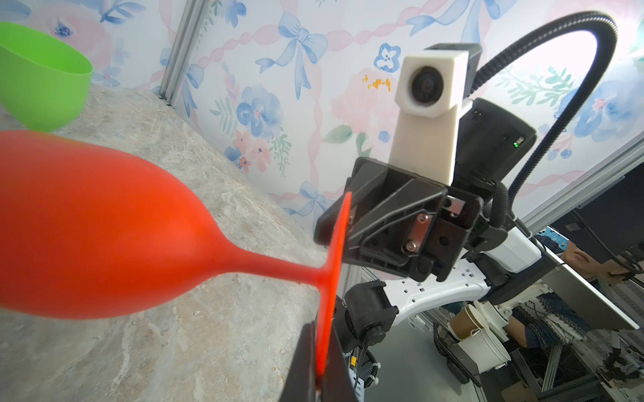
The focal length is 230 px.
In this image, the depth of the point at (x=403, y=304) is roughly 38.7 centimetres.
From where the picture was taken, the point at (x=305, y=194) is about 72.2 centimetres away.
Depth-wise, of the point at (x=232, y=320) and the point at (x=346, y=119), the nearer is the point at (x=232, y=320).
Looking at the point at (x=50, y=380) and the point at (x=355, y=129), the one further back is the point at (x=355, y=129).
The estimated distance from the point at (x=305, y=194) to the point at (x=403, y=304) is 42.9 centimetres.
